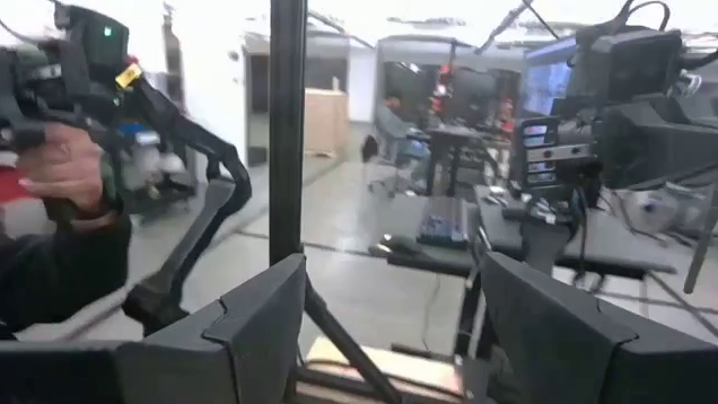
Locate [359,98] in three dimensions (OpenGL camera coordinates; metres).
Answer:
(0.006, 1.151, -4.085)

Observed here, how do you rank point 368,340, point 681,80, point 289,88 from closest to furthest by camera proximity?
point 681,80, point 289,88, point 368,340

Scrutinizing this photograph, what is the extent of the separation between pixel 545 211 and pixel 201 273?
7.962 feet

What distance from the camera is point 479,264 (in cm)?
97.7

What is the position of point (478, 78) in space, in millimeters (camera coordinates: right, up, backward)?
(1085, 1127, -3328)

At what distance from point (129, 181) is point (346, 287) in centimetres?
211.5

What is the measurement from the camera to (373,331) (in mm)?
2086

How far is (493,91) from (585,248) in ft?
8.803

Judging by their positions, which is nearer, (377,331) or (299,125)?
(299,125)

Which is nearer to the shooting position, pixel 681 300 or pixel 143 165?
pixel 681 300

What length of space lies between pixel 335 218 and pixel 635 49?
3.406m

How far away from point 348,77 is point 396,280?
2.436 meters

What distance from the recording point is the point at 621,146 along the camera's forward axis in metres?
0.256

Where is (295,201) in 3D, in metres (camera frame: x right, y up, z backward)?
(-0.086, 0.001, -0.495)

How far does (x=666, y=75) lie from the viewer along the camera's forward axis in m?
0.274

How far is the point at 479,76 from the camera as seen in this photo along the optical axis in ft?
10.892

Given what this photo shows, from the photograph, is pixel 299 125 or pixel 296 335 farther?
pixel 299 125

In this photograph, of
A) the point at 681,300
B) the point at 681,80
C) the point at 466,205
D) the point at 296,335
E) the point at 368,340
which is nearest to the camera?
the point at 296,335

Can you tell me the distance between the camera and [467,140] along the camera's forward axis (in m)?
3.428

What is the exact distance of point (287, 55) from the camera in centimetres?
43.6

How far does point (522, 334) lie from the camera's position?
3.32 inches

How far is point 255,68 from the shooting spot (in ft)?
13.508

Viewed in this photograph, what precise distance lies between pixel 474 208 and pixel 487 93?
240.0 cm
